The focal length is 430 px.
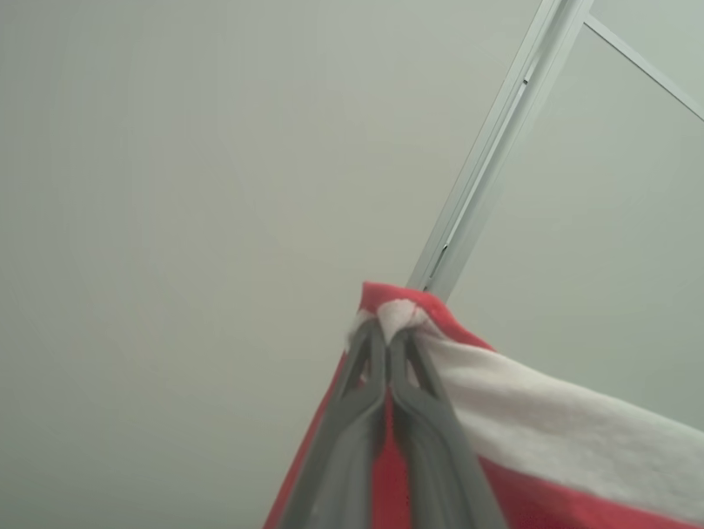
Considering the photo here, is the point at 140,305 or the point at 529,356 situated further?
the point at 529,356

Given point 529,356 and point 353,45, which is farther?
point 529,356

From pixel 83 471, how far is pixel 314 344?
0.342 meters

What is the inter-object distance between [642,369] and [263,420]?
694 millimetres

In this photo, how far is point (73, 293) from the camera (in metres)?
0.554

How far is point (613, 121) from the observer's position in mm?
676

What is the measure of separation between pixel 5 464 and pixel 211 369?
275mm

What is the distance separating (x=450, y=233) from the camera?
655 millimetres

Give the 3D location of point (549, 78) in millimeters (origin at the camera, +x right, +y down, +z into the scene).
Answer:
(302, -285, 635)

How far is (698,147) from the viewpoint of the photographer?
2.361 ft

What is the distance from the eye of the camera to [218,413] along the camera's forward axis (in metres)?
0.617

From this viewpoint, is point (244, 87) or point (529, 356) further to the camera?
point (529, 356)

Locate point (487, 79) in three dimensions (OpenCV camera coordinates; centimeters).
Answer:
(20.1, -27.3, 62.3)

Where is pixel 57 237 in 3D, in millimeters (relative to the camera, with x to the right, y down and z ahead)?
(-350, -32, 540)

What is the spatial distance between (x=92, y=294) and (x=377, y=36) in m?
0.495

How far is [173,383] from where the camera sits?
1.960 feet

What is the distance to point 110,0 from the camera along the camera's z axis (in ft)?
1.649

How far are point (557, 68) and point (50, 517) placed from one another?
37.76 inches

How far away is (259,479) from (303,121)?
515 millimetres

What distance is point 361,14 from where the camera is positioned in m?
0.570

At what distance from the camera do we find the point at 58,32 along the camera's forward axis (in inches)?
19.57
